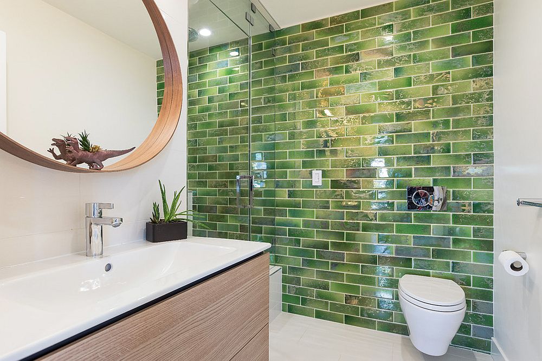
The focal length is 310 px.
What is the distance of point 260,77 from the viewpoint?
8.43 feet

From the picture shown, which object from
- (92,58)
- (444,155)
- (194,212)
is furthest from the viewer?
(444,155)

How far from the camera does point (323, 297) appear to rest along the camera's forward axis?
2.55 meters

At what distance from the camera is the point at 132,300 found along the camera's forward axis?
28.0 inches

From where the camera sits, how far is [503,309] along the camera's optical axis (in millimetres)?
1915

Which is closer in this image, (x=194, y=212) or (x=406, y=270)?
(x=194, y=212)

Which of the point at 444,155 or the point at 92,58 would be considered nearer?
the point at 92,58

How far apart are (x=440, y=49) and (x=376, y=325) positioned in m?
2.11

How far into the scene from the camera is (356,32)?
246 centimetres

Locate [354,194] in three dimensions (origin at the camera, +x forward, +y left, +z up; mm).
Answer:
(2447, -664, -113)

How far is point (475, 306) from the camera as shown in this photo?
2.12 metres

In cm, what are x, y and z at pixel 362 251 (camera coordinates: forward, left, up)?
(242, -73, -57)

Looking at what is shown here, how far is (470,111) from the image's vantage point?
83.9 inches

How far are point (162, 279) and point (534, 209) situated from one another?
1.74 metres

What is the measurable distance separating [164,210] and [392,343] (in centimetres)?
186

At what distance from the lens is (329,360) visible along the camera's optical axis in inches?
78.8

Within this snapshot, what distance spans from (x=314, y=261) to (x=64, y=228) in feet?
6.32

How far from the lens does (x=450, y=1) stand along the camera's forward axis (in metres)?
2.19

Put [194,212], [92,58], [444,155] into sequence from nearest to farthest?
1. [92,58]
2. [194,212]
3. [444,155]

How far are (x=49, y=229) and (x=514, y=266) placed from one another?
2.08 meters

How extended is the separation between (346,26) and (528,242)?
1.95 m

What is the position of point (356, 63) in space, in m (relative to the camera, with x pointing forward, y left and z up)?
(2.45, -0.68, 0.94)

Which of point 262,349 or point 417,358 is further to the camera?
point 417,358
